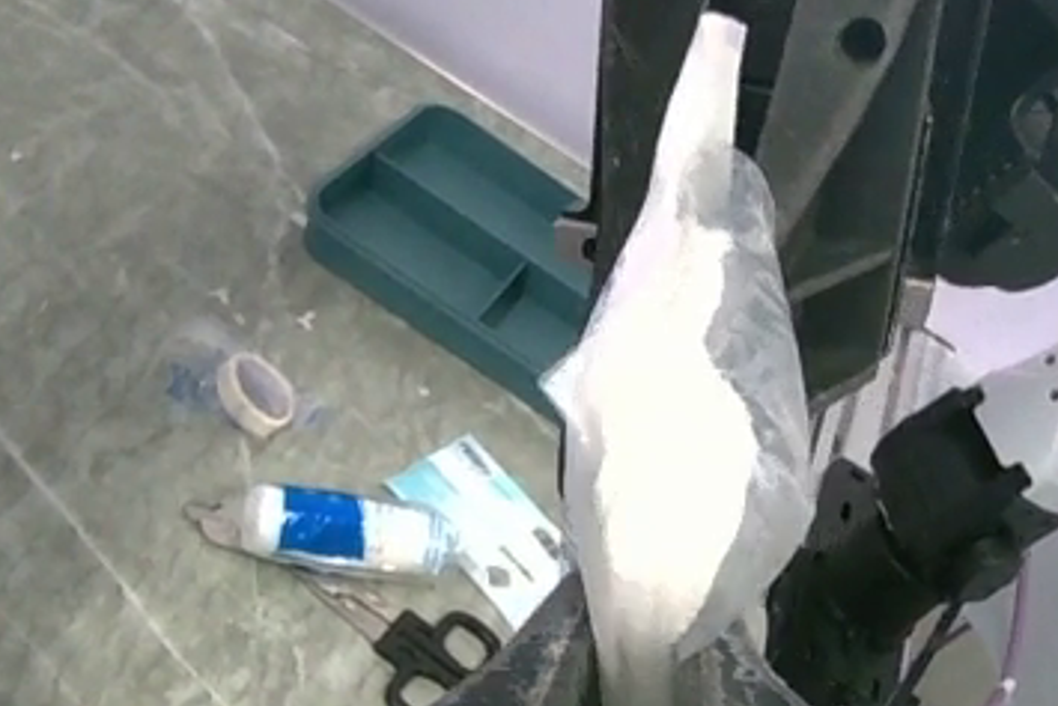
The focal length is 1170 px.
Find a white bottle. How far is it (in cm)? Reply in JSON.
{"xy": [350, 534], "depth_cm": 48.5}
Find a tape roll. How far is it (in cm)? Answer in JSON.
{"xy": [257, 394], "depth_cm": 53.6}
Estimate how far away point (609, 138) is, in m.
0.183
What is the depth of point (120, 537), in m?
0.467
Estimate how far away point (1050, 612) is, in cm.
74.7
